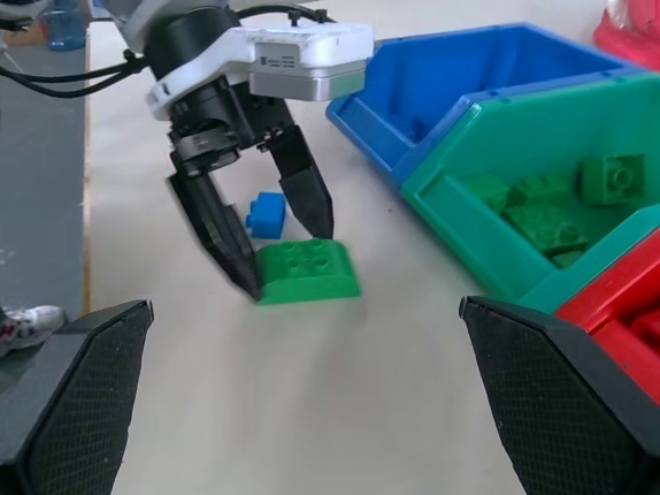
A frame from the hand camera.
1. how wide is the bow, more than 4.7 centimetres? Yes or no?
can't see any bow
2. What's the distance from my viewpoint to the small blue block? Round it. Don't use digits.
twenty-nine centimetres
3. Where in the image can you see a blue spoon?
no blue spoon visible
